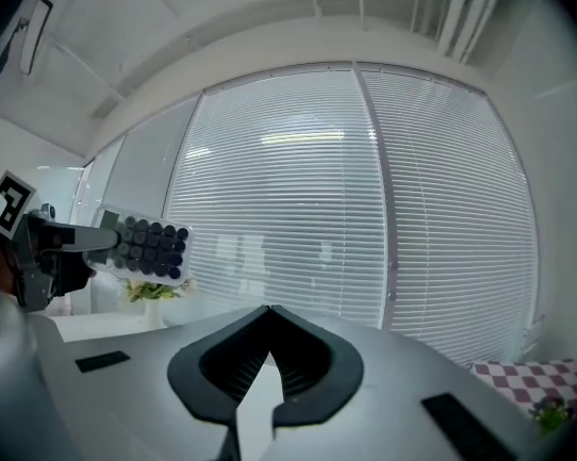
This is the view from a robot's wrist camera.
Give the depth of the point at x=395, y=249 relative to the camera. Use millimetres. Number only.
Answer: 499
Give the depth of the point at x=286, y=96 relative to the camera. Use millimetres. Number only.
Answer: 674
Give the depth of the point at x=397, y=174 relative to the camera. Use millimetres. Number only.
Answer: 526
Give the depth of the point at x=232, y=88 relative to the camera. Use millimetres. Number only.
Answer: 770
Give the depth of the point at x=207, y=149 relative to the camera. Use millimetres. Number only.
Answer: 727
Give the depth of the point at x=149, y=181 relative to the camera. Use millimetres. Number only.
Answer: 785
